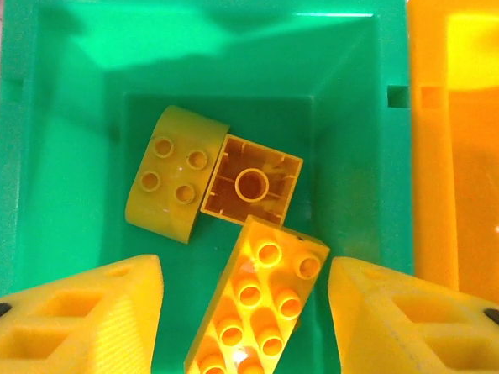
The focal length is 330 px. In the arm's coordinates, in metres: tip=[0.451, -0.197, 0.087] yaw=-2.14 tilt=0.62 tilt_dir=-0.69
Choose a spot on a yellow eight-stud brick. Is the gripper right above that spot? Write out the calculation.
Yellow eight-stud brick: pixel (260, 307)
Where the gripper would land: (241, 259)
Offset right in the image ≈ 0.007 m
Offset up in the image ≈ -0.017 m
Image right, in the arm's axes = (cos(yaw), sin(yaw)) = (cos(-2.14), sin(-2.14)) = (-0.539, -0.842)
Image up, in the arm's axes = (-sin(yaw), cos(yaw)) = (0.842, -0.539)
Move = offset right * image right + offset up * image up = 0.007 * (-0.539, -0.842) + (-0.017) * (0.842, -0.539) = (-0.018, 0.003) m
Target = tip + move = (0.451, -0.197) + (-0.018, 0.003) = (0.433, -0.194) m
Length of the move = sqrt((-0.018)^2 + 0.003^2) = 0.018 m
Lined up (within 0.02 m)? 0.018 < 0.02, so yes
